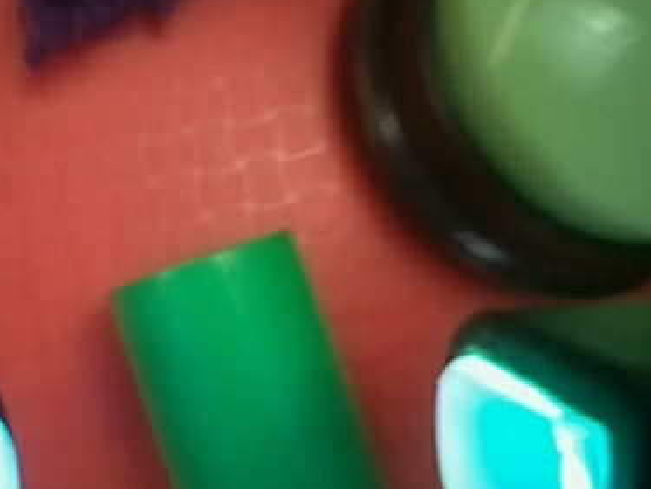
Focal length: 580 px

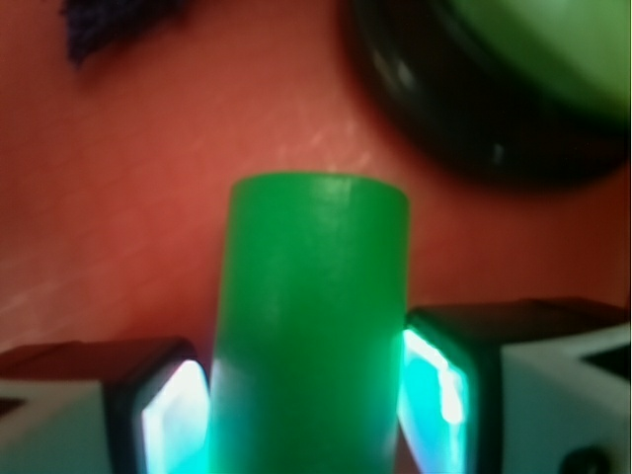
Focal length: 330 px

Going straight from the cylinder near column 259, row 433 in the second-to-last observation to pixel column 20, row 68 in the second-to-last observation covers 8.5 cm.
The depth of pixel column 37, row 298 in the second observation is 8.7 cm.
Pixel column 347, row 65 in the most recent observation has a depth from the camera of 10.1 cm.
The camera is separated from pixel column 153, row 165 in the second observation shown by 9.4 cm.
